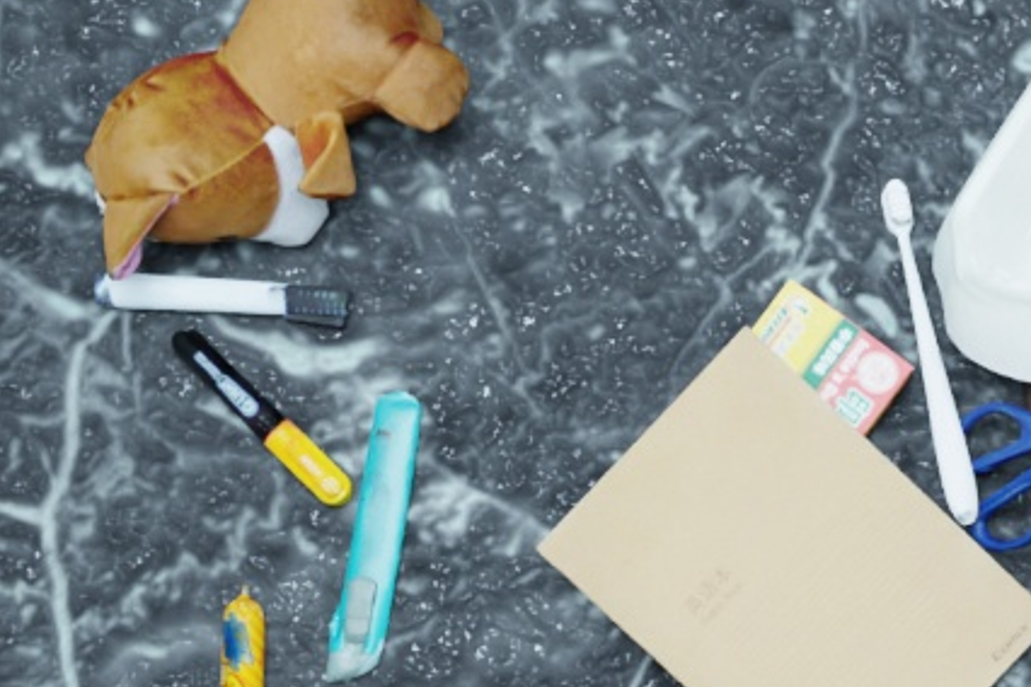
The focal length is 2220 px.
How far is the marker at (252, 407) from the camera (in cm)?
112.4
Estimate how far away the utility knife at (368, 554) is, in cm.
111.8
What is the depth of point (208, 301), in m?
1.120
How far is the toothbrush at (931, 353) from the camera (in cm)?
110.1
